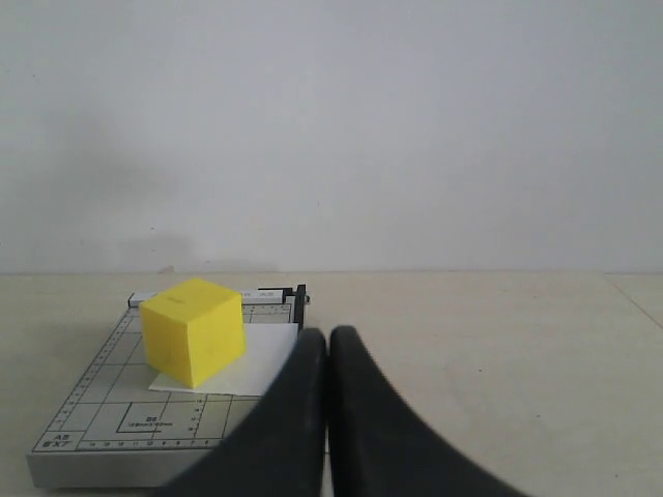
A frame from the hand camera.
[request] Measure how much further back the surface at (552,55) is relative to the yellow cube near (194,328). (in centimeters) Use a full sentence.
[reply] Taking the yellow cube near (194,328) as the reference, the surface at (552,55) is farther away by 20.2 cm.
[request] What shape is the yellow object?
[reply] The yellow object is shaped like a cube.
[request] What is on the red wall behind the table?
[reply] The wall is white and looks bare.
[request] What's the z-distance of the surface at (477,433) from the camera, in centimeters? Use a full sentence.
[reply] Looking through the camera, the surface at (477,433) is about 41.9 cm away.
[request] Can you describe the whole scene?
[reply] A yellow block sits on a flat grey board with printed lines and a white sheet, on the left side of a pale tabletop. A plain white wall is behind it, and dark, blurry gripper parts reach in from the bottom. The right side of the table is empty.
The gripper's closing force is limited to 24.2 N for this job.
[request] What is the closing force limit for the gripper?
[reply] The closing force limit is 24.2 N.
